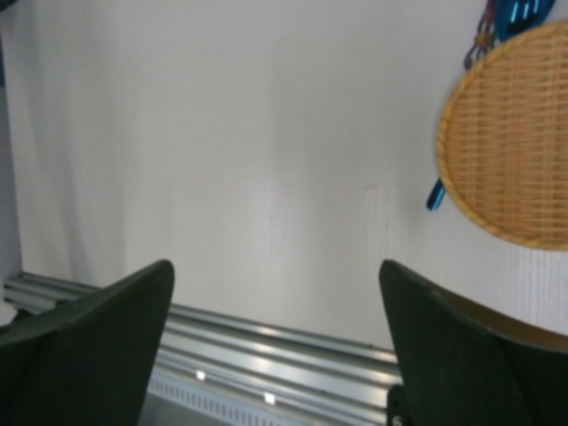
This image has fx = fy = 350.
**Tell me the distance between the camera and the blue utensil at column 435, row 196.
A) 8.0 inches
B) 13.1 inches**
B

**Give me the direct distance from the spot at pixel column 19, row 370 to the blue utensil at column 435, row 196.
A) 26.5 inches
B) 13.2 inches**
B

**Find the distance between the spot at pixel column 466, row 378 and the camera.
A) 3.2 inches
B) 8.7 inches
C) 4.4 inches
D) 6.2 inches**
A

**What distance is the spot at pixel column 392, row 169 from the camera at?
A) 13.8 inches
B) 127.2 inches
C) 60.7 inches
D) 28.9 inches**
A

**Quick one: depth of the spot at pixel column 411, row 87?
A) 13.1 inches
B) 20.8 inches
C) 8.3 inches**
A

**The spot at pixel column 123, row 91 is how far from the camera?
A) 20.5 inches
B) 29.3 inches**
A

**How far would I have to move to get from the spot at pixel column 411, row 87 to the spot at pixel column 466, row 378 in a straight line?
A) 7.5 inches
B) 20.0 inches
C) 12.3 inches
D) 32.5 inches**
C

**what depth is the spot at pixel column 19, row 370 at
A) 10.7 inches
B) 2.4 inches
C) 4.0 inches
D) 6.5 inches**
B

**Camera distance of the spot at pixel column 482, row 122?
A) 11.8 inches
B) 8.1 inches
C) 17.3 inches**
A

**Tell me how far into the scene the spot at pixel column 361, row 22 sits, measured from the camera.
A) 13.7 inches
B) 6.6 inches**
A

